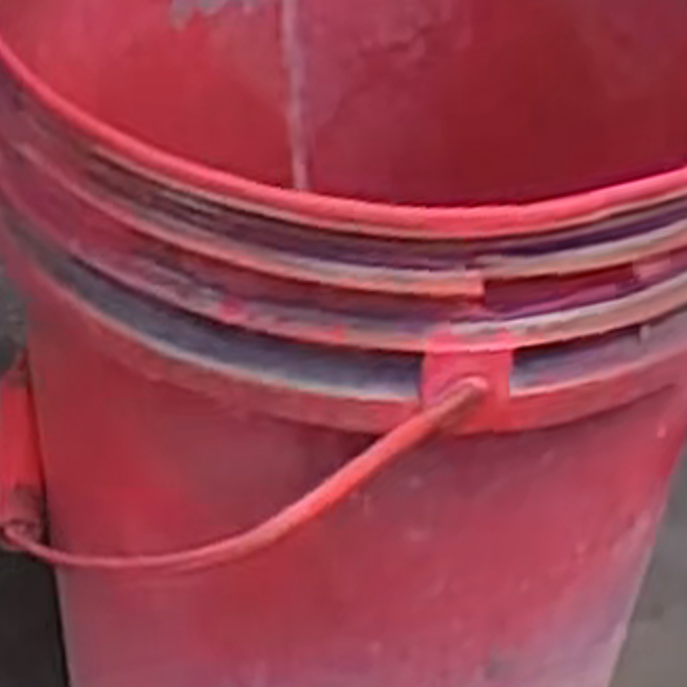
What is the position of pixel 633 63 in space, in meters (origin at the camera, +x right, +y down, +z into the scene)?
(0.125, -0.120, 0.715)

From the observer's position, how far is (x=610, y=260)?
524 mm

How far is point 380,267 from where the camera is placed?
1.655 ft

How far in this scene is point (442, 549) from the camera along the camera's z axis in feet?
1.951

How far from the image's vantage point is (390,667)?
0.632 metres

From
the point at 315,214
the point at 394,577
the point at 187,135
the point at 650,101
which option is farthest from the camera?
the point at 187,135

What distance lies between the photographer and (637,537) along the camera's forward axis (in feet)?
2.177

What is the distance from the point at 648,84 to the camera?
713 mm

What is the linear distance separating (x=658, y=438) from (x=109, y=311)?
0.732ft

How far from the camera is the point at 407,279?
0.506 meters

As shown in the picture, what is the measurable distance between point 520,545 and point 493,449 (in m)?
0.057

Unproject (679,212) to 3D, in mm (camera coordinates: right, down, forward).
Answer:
(109, -42, 529)

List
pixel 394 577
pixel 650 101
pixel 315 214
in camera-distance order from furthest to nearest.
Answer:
1. pixel 650 101
2. pixel 394 577
3. pixel 315 214

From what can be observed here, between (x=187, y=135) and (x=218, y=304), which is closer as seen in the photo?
(x=218, y=304)

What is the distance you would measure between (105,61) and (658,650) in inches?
16.40

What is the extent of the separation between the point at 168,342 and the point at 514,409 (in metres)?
0.117

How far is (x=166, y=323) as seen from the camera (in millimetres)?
539

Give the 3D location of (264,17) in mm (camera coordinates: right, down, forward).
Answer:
(-36, -150, 773)

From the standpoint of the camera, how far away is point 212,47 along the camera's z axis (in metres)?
0.773

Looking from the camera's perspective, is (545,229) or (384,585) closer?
(545,229)

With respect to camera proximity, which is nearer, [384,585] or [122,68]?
[384,585]

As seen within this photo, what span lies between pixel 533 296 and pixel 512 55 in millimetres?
260

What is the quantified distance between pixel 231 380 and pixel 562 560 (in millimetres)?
166
